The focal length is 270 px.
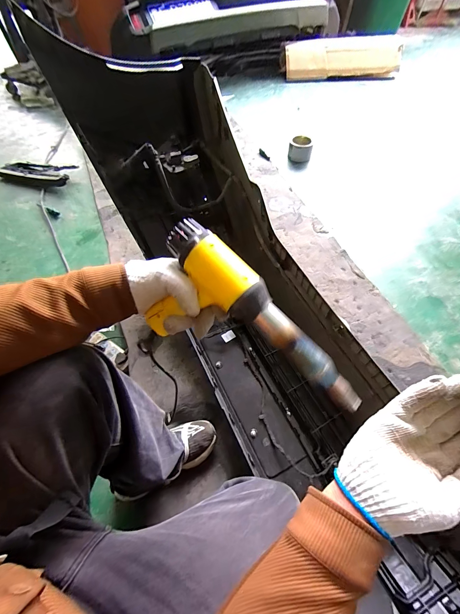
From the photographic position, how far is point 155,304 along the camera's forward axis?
0.394 meters

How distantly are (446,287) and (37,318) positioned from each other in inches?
50.33

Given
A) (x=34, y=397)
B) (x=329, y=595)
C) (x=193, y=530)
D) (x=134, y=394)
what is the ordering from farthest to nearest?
(x=134, y=394)
(x=193, y=530)
(x=34, y=397)
(x=329, y=595)

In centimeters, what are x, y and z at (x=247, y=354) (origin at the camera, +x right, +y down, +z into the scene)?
(5.8, 15.5, 88.1)

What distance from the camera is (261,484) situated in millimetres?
536

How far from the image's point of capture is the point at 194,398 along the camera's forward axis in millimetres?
800

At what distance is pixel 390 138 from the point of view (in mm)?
1778

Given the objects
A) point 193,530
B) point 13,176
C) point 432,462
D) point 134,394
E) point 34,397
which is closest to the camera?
point 432,462

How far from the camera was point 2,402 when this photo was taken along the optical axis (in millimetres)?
313

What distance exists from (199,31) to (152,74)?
5.730ft

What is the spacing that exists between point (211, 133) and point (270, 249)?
0.448 m

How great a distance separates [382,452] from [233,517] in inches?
11.99

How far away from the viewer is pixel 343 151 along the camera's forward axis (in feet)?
5.792

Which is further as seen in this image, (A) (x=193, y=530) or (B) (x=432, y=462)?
(A) (x=193, y=530)

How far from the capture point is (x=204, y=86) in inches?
35.47

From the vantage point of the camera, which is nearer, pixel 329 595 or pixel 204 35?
pixel 329 595

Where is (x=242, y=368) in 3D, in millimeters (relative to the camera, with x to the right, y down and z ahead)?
(41, 196, 865)

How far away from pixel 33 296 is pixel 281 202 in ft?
4.161

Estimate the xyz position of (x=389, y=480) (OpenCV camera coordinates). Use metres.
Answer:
(0.158, 0.173, 0.268)

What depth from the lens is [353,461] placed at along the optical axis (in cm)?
28.9

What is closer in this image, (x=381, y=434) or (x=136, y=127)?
(x=381, y=434)

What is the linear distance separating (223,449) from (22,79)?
2708mm

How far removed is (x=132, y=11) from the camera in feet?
6.440
